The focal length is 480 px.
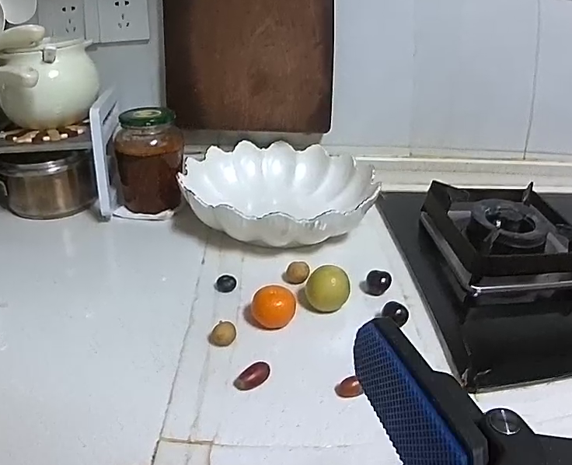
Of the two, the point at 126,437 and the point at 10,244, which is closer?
the point at 126,437

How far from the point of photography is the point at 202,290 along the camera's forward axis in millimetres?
528

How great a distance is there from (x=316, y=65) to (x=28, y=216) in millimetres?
507

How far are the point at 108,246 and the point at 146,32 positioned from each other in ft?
1.183

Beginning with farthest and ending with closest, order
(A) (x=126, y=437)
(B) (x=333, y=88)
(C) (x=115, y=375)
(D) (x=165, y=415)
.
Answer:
(B) (x=333, y=88)
(C) (x=115, y=375)
(D) (x=165, y=415)
(A) (x=126, y=437)

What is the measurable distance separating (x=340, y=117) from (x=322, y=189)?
0.136 m

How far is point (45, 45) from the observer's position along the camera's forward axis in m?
0.558

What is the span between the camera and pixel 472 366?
422 millimetres

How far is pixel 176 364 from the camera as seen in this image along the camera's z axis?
419mm

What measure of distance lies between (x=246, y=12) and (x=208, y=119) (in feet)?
0.602

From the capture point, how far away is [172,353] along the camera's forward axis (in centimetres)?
43.1

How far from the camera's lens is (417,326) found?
19.25 inches

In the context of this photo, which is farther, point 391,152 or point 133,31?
point 391,152

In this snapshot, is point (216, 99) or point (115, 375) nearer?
point (115, 375)

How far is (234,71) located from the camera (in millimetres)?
717

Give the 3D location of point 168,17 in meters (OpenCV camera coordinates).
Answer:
(-0.171, -0.333, 0.671)

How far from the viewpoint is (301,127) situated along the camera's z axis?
2.502 feet

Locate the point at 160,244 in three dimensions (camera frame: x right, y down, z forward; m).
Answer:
(-0.163, 0.017, 0.610)

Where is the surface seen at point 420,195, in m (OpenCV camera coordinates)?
(0.230, -0.057, 0.784)

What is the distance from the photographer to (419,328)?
1.597 ft

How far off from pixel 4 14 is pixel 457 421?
2.493 ft

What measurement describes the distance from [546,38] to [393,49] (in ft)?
1.054

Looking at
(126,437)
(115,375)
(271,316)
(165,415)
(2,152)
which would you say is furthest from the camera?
(2,152)
